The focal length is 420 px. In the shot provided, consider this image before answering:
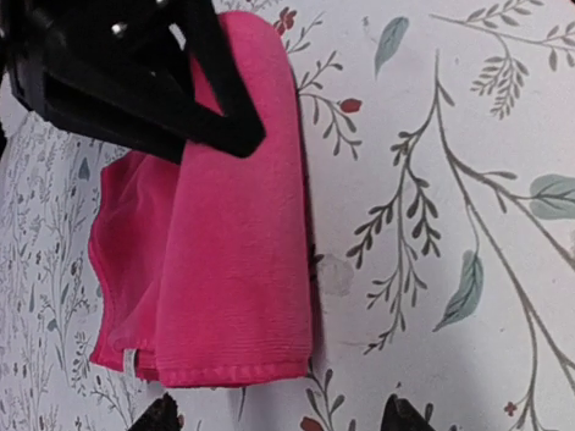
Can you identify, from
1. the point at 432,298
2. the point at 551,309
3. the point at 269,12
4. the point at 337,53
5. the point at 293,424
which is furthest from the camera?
the point at 269,12

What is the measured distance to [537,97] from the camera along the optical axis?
12.1 centimetres

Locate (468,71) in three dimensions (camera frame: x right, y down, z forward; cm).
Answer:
(6.8, -5.4, 14.0)

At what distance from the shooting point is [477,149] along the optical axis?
0.435ft

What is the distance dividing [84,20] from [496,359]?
0.166 metres

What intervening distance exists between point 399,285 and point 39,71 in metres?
0.149

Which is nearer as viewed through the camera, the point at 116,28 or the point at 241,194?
the point at 116,28

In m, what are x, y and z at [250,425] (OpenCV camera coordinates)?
(-0.016, 0.093, 0.167)

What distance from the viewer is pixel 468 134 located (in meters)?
0.136

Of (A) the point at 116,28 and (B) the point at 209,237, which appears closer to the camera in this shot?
(A) the point at 116,28

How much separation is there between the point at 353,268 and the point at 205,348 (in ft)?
0.205

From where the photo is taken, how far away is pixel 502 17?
13.3cm

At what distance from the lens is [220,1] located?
0.262 metres

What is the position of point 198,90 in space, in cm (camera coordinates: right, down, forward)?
(-3.5, -4.9, 15.6)

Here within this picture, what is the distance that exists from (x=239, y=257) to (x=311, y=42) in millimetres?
119

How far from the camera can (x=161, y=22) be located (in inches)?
5.27

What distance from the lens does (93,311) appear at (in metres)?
0.279

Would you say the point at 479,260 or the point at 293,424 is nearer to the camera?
the point at 479,260

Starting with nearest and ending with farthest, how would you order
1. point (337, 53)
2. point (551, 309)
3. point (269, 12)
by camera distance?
point (551, 309) < point (337, 53) < point (269, 12)

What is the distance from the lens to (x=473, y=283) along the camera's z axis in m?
0.125

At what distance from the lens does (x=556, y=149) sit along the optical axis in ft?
0.376

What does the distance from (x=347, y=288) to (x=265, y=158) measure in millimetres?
58

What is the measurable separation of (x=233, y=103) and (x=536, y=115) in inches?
4.21
